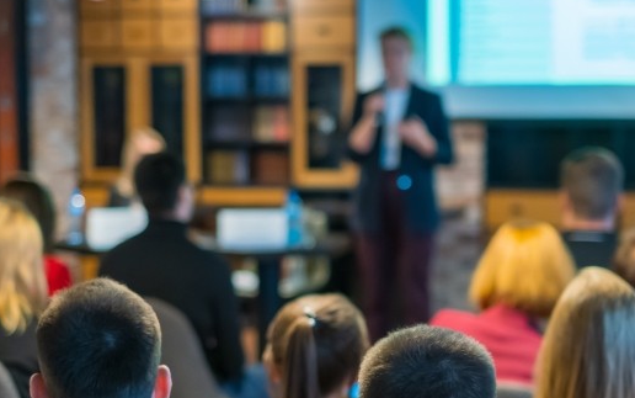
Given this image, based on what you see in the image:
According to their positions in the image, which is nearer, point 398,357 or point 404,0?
point 398,357

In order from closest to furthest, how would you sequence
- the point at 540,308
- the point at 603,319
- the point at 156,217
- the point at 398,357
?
the point at 398,357 < the point at 603,319 < the point at 540,308 < the point at 156,217

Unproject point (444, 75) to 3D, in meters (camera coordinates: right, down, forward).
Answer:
(0.69, -0.67, 7.29)

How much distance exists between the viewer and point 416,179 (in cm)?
641

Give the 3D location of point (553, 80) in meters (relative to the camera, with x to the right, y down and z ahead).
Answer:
(1.27, -0.64, 7.21)

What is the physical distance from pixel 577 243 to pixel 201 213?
11.4 ft

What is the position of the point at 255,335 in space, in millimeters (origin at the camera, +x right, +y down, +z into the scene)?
(-389, 856, 8351)

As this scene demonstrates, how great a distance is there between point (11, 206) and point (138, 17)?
5532 millimetres

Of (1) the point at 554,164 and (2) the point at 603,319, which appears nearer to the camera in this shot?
(2) the point at 603,319

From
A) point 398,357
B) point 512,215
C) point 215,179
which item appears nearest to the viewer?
point 398,357

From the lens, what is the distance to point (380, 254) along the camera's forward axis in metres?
6.55

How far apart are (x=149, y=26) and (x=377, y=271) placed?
341cm

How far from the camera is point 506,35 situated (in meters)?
7.19

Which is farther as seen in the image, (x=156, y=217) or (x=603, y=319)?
(x=156, y=217)

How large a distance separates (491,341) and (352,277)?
512 cm

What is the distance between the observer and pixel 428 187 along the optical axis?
643 centimetres

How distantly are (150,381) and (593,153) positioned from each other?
11.2ft

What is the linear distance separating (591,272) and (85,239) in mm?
3678

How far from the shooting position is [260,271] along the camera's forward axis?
236 inches

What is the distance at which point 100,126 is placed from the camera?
9352 millimetres

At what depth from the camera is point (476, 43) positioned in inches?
285

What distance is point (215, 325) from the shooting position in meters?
4.45

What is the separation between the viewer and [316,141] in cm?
898
